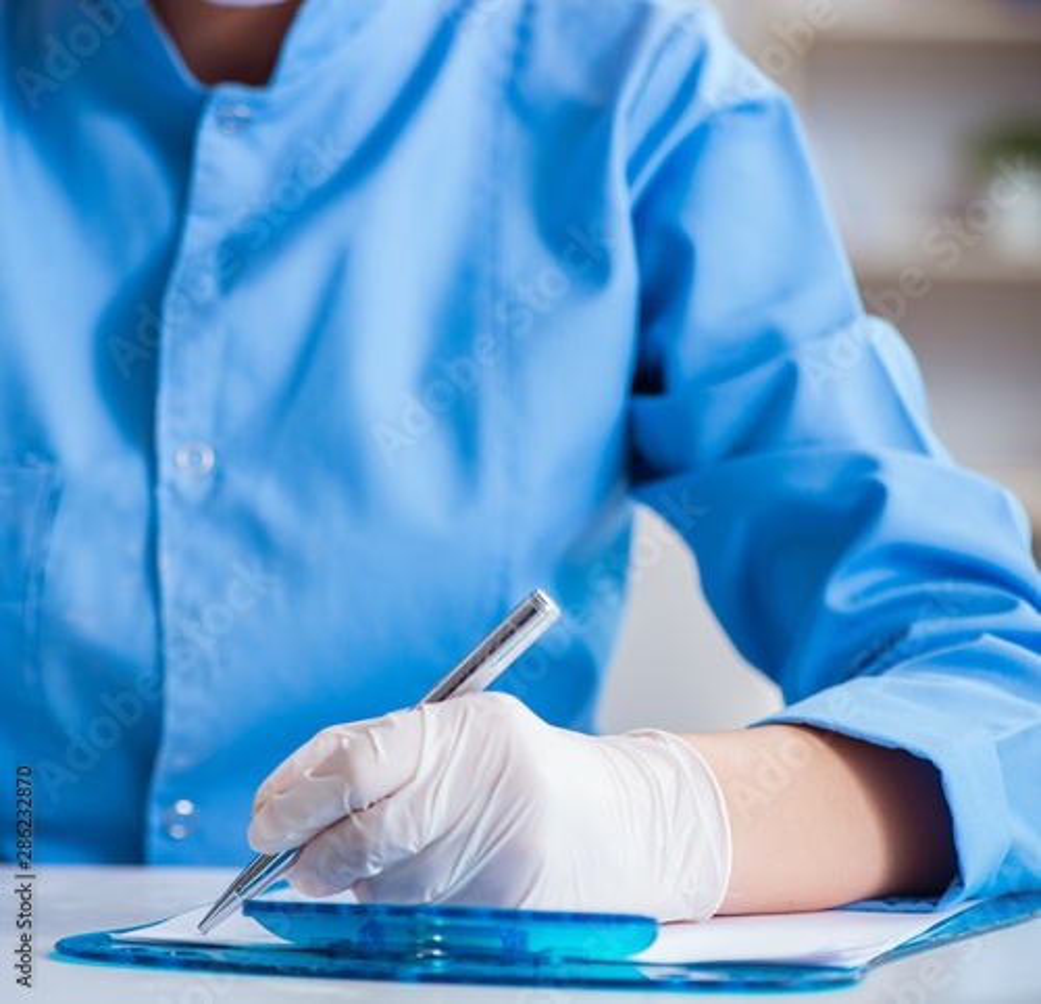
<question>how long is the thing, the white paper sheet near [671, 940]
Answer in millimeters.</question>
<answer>263 millimeters.</answer>
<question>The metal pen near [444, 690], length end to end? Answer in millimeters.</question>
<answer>154 millimeters.</answer>
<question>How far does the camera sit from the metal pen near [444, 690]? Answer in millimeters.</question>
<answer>874 millimeters.</answer>
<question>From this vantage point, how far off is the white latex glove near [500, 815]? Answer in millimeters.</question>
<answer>846 millimeters.</answer>
